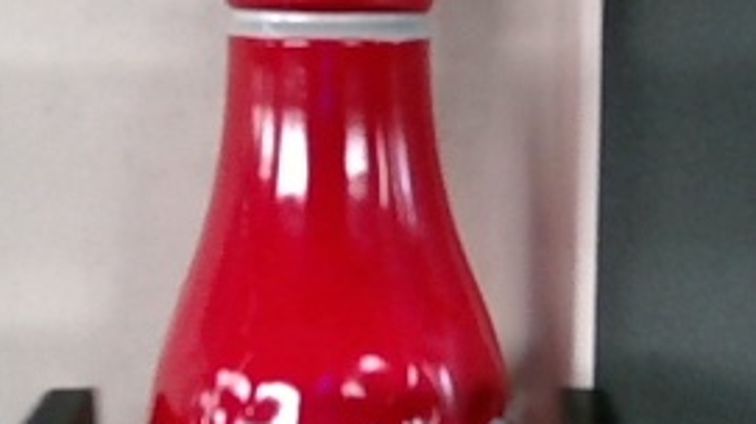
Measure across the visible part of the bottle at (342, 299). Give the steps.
True size: about 4.0 cm
Edge pixels: (179, 299), (481, 299)
Size in the image = 481 - 179 = 302 px
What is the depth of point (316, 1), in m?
0.141
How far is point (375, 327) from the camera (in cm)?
13.3
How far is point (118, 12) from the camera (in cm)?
17.7
